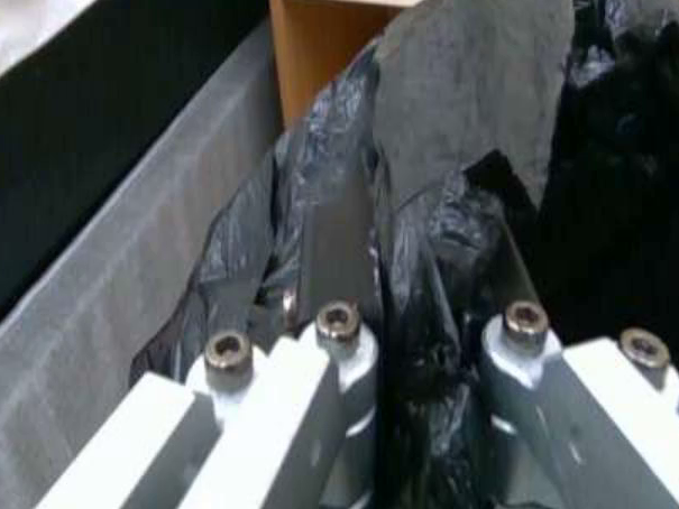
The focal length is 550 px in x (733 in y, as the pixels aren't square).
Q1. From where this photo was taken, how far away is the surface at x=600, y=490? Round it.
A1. 0.08 metres

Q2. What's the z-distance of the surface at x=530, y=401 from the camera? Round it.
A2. 0.09 metres

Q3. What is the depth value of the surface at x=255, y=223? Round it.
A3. 0.14 metres

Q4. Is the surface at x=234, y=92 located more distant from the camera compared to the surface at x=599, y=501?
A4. yes

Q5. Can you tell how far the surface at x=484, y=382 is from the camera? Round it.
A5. 0.10 metres

